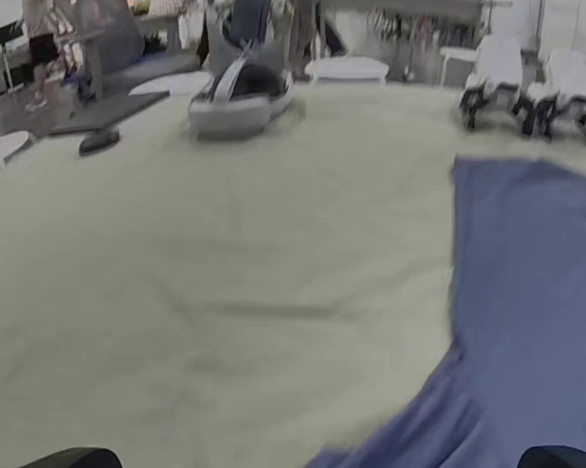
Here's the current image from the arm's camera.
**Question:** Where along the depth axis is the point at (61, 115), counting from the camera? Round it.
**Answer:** 320 cm

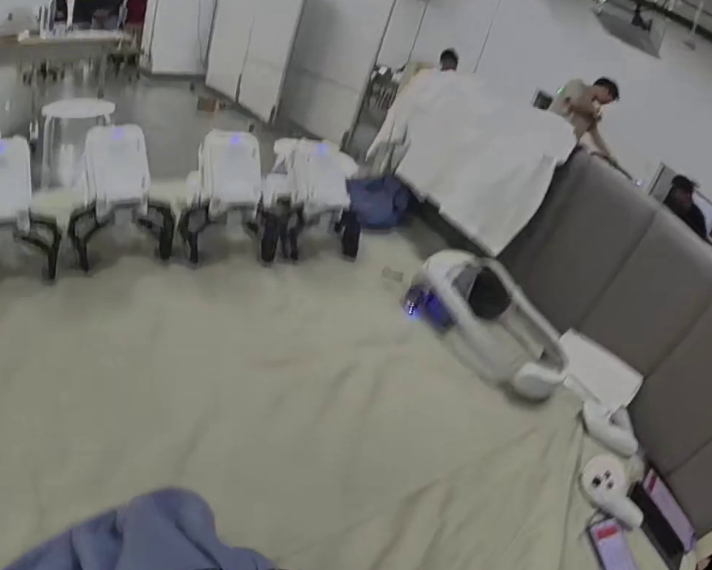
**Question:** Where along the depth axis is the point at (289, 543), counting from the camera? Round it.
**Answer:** 29 cm

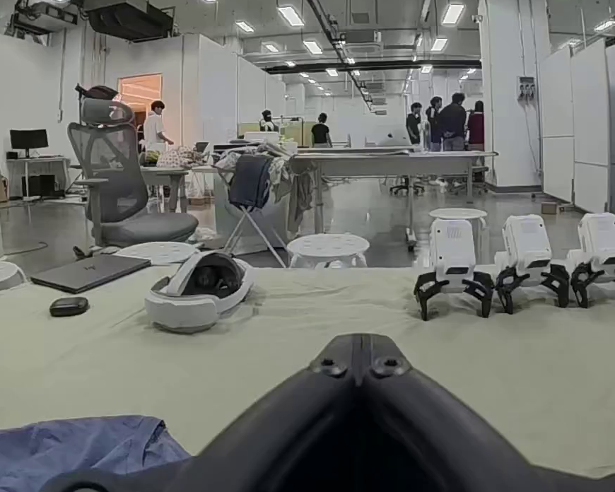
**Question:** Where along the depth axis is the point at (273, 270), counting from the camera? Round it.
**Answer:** 111 cm

